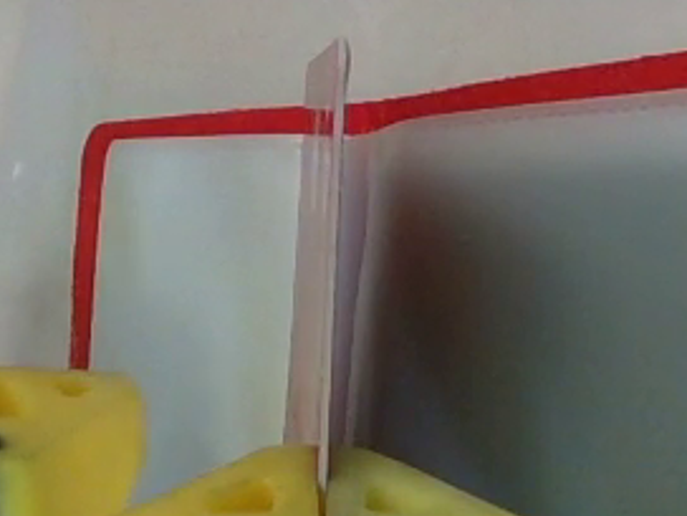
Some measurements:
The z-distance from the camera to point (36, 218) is 0.253 m.
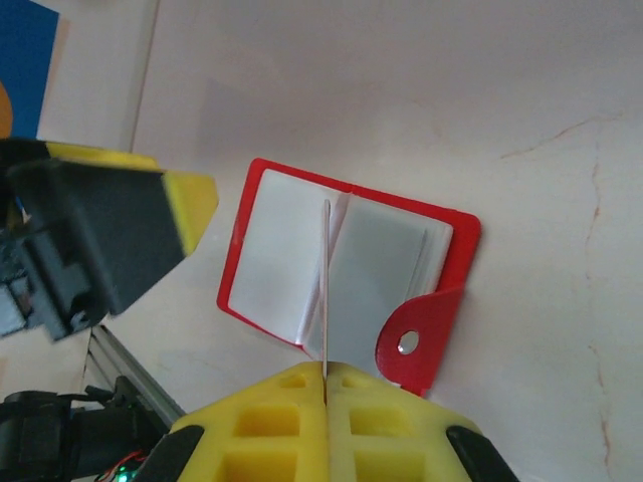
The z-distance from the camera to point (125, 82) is 0.685 m.
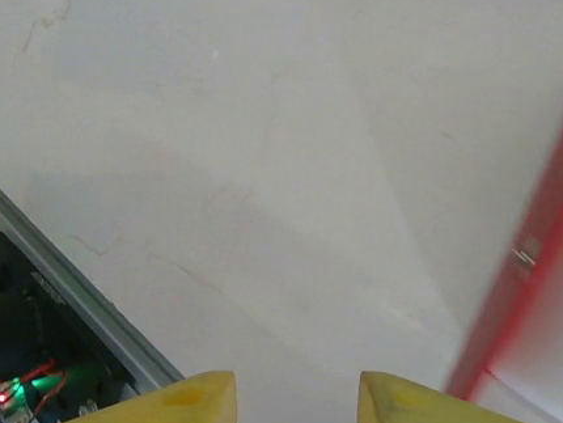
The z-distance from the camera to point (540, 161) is 0.162 m.
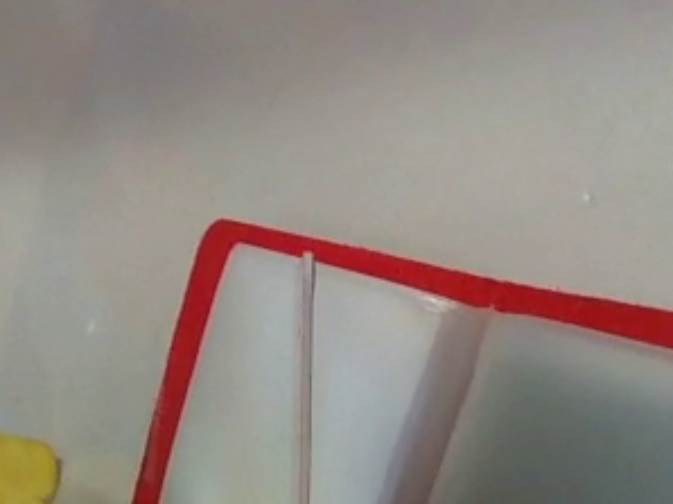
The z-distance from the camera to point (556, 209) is 0.149 m.
